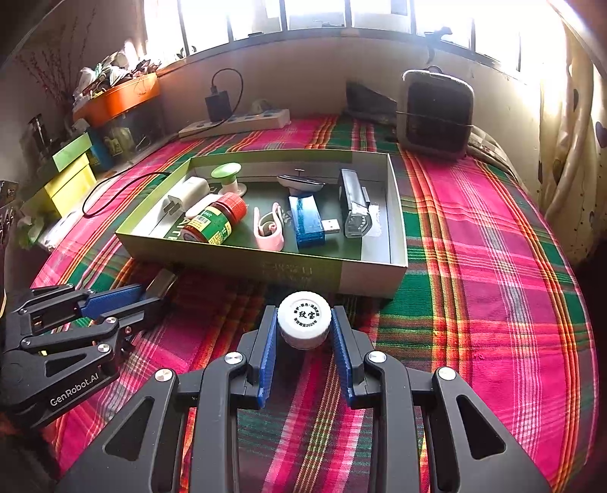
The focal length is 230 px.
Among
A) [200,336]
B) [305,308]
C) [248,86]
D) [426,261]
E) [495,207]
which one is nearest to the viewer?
[305,308]

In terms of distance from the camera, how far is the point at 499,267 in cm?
15.0

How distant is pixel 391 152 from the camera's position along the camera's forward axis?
0.308 metres

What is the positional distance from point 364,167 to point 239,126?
32.0 centimetres

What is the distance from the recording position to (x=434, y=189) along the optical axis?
23.4cm

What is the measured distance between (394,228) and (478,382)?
128 millimetres

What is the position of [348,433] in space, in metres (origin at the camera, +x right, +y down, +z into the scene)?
(0.024, 0.093, 0.094)

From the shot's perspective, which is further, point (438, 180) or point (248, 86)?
point (248, 86)

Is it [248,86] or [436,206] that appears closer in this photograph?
[436,206]

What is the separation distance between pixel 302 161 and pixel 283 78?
0.352m

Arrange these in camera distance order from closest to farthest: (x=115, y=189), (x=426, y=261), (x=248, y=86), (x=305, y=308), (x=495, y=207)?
1. (x=305, y=308)
2. (x=426, y=261)
3. (x=495, y=207)
4. (x=115, y=189)
5. (x=248, y=86)

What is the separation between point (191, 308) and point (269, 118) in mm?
390

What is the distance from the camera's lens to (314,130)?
390 mm

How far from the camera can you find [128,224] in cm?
18.1

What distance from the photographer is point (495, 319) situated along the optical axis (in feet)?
0.398

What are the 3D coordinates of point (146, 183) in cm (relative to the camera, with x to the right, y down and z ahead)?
(-26.3, -12.0, 31.6)

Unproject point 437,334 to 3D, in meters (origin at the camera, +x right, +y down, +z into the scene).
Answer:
(0.086, 0.051, 0.123)

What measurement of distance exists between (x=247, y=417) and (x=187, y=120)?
0.706m

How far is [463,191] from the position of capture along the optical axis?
0.757ft

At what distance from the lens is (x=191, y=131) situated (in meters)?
0.432

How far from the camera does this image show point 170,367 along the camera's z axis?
123 mm

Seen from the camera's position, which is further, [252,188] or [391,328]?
[252,188]
